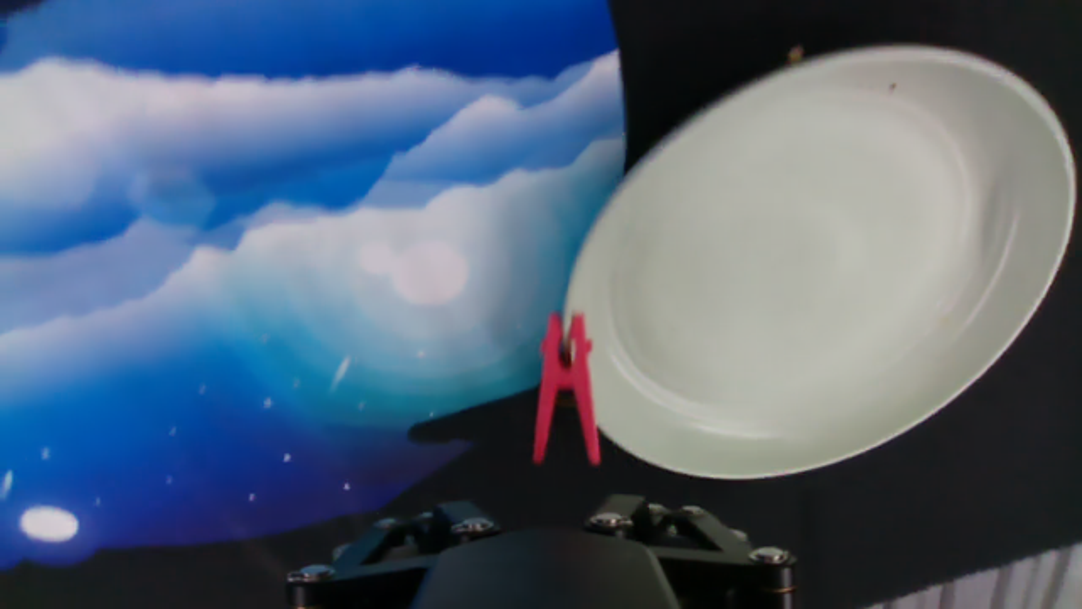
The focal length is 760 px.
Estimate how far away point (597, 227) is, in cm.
27.1
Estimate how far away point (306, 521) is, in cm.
37.1
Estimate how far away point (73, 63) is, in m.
0.226
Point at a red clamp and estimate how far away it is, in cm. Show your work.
Location: (565, 373)
Edges: (540, 389), (590, 389)
Span in the image = 590 − 540 = 50 px
Actual span ≈ 1.9 cm
Distance = focal length × actual span ÷ span in the image = 760 × 1.9 ÷ 50 = 28.9 cm
